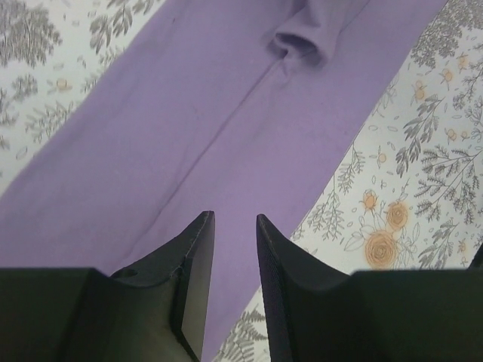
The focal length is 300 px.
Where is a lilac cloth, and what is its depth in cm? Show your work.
Position in the image: (201, 121)
Edges: (115, 62), (318, 195)
Size in pixels = sqrt((318 - 115)^2 + (195 - 62)^2) = 243 px
Actual size: about 22.1 cm
Depth = focal length * actual size / size in pixels = 300 * 22.1 / 243 = 27.3 cm
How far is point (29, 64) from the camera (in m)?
0.235
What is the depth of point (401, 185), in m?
0.318
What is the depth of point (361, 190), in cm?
30.6
